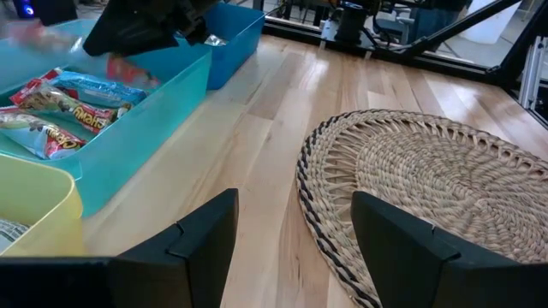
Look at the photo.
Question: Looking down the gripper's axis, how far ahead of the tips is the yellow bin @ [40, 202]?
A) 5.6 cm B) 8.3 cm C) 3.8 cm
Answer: A

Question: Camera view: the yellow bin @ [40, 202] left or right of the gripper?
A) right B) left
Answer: B

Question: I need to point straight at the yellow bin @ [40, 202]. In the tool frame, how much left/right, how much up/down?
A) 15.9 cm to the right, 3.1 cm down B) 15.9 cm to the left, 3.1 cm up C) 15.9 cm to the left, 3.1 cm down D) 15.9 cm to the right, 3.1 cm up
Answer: C

